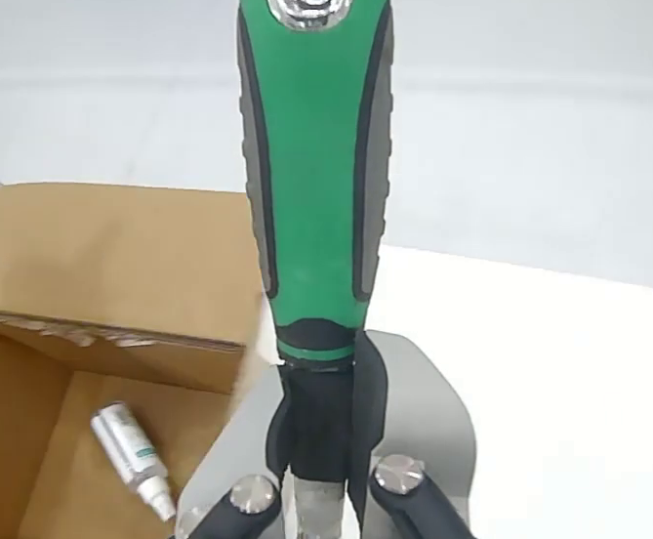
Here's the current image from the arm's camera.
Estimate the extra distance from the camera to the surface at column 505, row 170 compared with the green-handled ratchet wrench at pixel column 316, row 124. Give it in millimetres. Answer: 1242
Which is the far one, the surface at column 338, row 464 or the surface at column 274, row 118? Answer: surface at column 338, row 464
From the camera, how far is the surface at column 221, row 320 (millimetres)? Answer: 341
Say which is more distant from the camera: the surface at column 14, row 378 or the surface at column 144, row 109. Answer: surface at column 144, row 109
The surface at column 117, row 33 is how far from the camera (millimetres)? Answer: 2010
